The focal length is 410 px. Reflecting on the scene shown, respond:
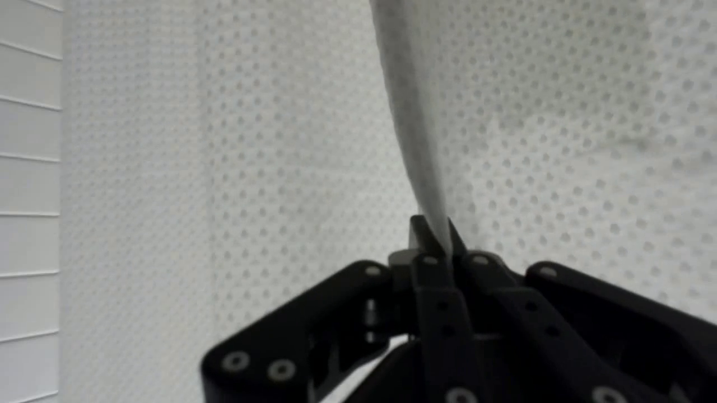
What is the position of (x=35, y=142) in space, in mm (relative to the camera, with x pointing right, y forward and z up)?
(-465, 589, 86)

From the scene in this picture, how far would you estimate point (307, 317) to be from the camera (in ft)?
0.326

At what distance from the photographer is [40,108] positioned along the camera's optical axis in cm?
60.3

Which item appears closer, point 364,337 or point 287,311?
point 287,311

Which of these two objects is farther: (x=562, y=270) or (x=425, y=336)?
(x=562, y=270)

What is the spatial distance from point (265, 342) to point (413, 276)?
0.155 ft

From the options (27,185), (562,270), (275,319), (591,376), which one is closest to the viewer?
(591,376)

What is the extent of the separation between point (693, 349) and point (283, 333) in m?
0.091

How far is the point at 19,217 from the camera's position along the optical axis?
1.769 feet

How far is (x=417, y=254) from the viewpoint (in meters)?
0.134

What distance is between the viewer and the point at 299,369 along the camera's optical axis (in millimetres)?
87

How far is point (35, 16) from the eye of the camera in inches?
24.22

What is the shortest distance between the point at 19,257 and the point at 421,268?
59.5 cm

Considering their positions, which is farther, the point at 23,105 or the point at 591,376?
the point at 23,105

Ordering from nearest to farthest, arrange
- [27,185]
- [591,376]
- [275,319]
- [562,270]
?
[591,376] → [275,319] → [562,270] → [27,185]

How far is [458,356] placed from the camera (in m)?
0.080

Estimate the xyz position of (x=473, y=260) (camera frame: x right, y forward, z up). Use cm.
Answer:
(3.5, 12.8, -1.8)

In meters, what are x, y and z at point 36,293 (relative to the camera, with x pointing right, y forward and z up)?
(-0.393, 0.502, -0.111)

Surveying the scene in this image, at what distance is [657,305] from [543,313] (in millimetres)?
35

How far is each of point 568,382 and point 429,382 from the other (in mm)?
25

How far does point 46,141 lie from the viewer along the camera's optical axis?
0.604m

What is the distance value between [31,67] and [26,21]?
69mm

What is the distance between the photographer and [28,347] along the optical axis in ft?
1.586
